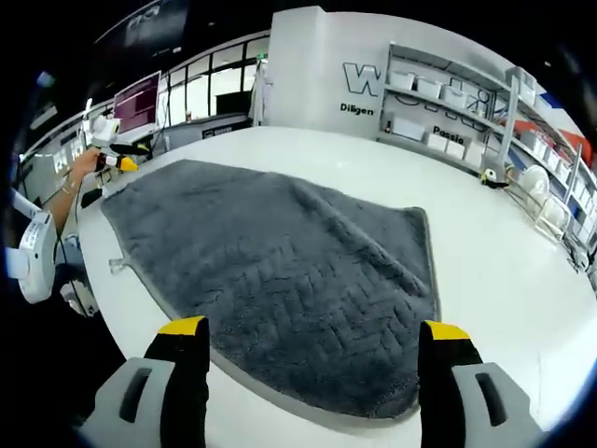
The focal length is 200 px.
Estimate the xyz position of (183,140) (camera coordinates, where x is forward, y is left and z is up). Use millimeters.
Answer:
(1993, 1651, 1210)

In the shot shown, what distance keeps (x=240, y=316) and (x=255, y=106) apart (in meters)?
2.837

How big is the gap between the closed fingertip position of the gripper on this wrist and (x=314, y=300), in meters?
0.054

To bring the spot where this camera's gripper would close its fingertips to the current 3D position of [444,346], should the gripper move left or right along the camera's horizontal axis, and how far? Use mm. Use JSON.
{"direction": "right", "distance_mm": 53}

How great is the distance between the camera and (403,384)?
0.111 m

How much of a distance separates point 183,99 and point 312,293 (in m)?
5.972

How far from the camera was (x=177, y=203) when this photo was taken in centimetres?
30.1

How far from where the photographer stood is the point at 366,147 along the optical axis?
0.806m

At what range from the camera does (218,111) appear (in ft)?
10.746

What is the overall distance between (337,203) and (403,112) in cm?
258.9

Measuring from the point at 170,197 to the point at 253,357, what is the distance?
34.4cm

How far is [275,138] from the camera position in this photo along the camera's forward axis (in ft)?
2.666

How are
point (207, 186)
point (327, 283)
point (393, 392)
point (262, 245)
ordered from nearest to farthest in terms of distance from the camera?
point (393, 392) < point (327, 283) < point (262, 245) < point (207, 186)

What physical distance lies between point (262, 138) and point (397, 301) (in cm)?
85.2

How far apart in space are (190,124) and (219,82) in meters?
2.340

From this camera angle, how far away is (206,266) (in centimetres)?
19.5

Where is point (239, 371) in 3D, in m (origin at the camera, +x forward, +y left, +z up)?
(0.119, 0.055, -0.108)

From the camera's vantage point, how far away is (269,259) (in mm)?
222

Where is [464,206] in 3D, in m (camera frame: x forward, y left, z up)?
(0.411, -0.420, 0.070)

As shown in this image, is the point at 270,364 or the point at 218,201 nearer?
the point at 270,364

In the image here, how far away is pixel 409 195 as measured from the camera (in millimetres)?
409

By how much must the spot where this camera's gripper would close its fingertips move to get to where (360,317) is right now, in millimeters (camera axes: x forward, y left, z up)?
(38, -36, -23)

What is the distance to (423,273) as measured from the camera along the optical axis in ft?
0.692

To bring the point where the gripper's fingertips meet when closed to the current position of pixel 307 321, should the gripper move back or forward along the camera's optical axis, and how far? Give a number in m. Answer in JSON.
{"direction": "forward", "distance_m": 0.034}

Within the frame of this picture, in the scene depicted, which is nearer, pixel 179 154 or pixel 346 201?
pixel 346 201

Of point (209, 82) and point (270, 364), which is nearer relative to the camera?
point (270, 364)

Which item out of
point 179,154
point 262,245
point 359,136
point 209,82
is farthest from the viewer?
point 209,82
